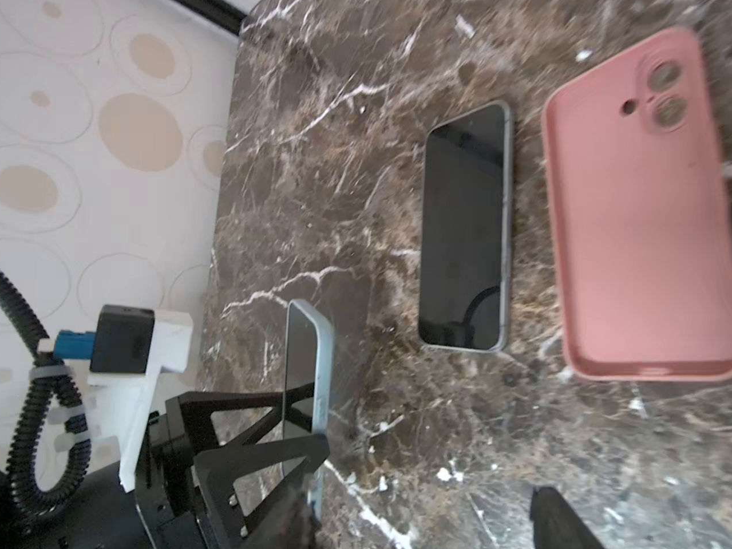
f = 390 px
Taking depth into account, the empty pink case at x=646, y=217 and the bare dark phone at x=464, y=229 are 0.104 metres apart.
Seen from the camera, of the empty pink case at x=646, y=217 and the bare dark phone at x=464, y=229 the further one is the bare dark phone.
The spot at pixel x=503, y=390 sits 0.217 metres from the camera.
The range from the camera to the spot at pixel x=388, y=0 is 0.356 metres.
The spot at pixel x=640, y=216 lies at a distance from the spot at pixel x=249, y=378 of about 0.442 metres.
The spot at pixel x=388, y=0 lies at a distance from the spot at pixel x=503, y=390 of about 0.332 metres.
Relative to the camera, the spot at pixel x=11, y=4 is deeper than the spot at pixel x=640, y=216 by 0.397 metres.
The range from the camera to the spot at pixel x=249, y=378 is 0.488 metres.
